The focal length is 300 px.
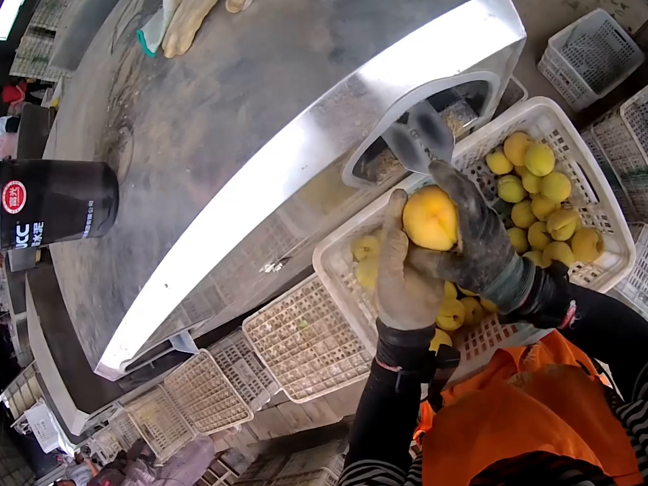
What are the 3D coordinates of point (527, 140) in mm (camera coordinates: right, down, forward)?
(417, -223, 507)

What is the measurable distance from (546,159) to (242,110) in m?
0.540

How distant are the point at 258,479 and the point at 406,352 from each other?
190.6cm

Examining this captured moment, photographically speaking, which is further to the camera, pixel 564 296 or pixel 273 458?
pixel 273 458

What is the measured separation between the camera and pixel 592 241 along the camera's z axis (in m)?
0.409

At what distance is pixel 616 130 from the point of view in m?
0.671

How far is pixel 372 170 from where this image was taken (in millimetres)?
421

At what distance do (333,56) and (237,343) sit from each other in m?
1.224

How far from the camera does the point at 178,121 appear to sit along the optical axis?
27.0 centimetres

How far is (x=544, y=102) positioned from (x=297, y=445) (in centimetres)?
204.5

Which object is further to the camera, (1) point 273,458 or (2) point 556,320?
(1) point 273,458

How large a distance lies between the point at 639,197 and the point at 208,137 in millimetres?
1480

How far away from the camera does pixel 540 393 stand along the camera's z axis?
0.213 m

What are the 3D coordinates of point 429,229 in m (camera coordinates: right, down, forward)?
(0.101, -0.014, 0.282)

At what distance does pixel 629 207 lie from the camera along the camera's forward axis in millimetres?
830

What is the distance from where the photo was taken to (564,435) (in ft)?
0.456

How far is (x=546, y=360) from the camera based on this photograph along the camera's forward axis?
376 millimetres

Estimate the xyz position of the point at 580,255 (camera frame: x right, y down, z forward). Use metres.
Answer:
(0.485, 0.020, 0.426)

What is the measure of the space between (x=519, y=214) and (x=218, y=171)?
2.090ft

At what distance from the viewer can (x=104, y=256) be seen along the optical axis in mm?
351
